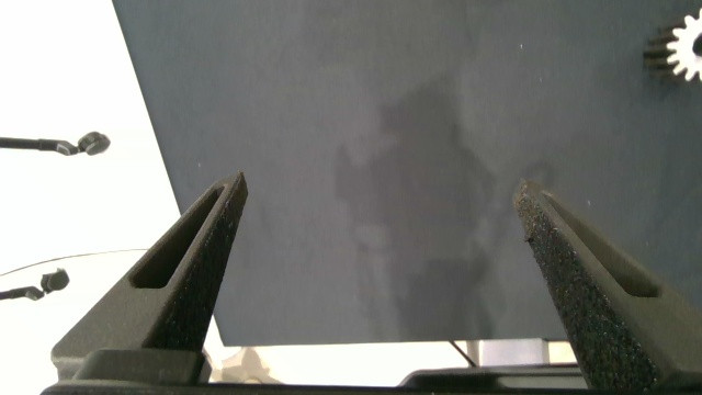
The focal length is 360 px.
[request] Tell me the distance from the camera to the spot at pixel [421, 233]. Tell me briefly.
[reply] Roughly 31.7 centimeters.
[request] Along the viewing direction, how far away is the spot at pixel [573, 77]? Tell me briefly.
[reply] About 26.0 centimeters from the camera.
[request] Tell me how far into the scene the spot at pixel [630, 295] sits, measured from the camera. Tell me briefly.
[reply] 7.7 centimeters.
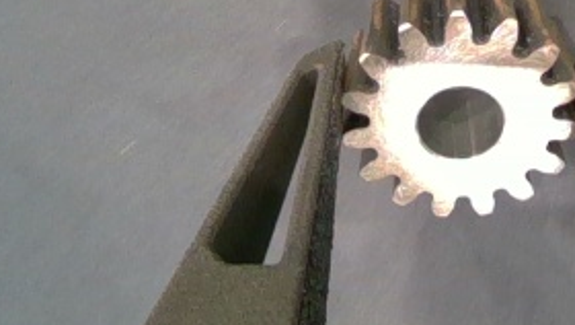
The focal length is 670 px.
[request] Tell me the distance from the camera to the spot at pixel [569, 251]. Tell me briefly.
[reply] Roughly 18.3 centimeters.
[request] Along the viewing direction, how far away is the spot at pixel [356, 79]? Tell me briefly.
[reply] About 11.9 centimeters from the camera.
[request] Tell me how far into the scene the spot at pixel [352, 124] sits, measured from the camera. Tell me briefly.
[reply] 12.5 centimeters.
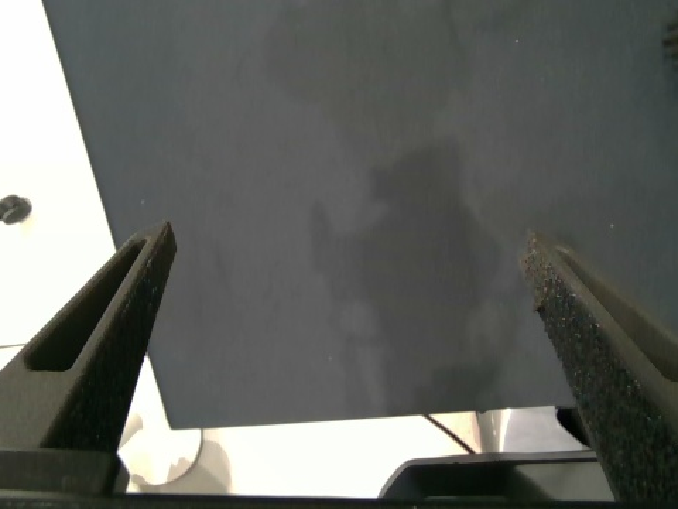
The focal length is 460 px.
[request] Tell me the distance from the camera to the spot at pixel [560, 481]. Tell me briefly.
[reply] Roughly 38.7 centimeters.
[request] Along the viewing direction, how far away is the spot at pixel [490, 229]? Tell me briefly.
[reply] About 32.3 centimeters from the camera.
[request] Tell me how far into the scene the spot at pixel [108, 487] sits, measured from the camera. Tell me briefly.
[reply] 6.0 centimeters.
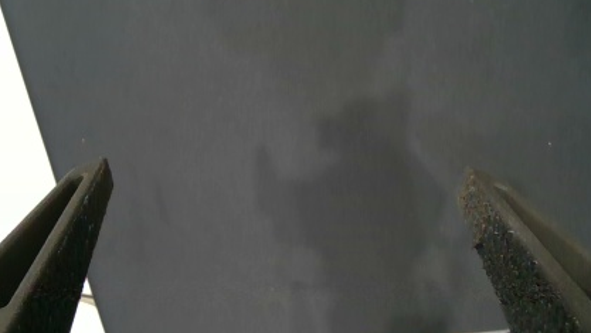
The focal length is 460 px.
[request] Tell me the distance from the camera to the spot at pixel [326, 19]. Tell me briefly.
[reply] Roughly 32.3 centimeters.
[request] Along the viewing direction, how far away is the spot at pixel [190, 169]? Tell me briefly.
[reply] About 35.3 centimeters from the camera.
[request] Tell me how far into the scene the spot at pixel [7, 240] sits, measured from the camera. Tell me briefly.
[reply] 8.2 centimeters.
